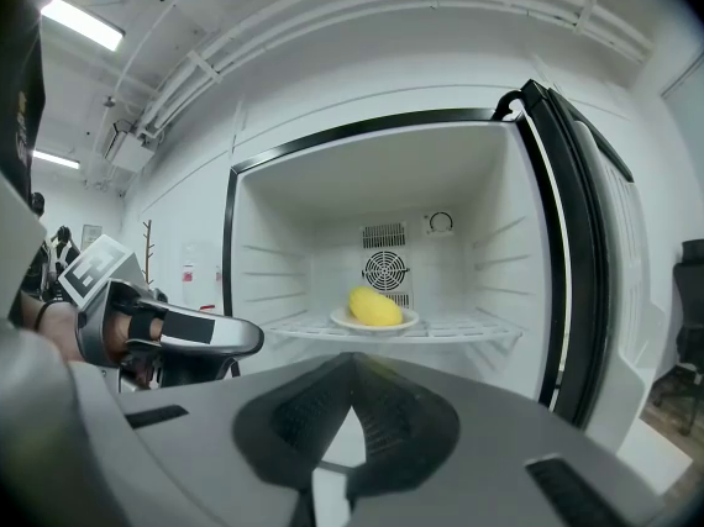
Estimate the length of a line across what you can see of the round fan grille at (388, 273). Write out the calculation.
Actual span ≈ 8.0 cm
Opposite edges: (371, 257), (399, 284)
Apparent span = √((399 - 371)² + (284 - 257)²) = 39 px
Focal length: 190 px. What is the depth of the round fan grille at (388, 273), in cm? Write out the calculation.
Distance from the camera = focal length · actual span / apparent span = 190 · 8.0 / 39 = 39.0 cm
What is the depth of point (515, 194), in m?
0.165
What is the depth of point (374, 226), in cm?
38.8
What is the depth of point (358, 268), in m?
0.392
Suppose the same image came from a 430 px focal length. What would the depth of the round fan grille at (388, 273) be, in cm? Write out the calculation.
Distance from the camera = focal length · actual span / apparent span = 430 · 8.0 / 39 = 88.2 cm
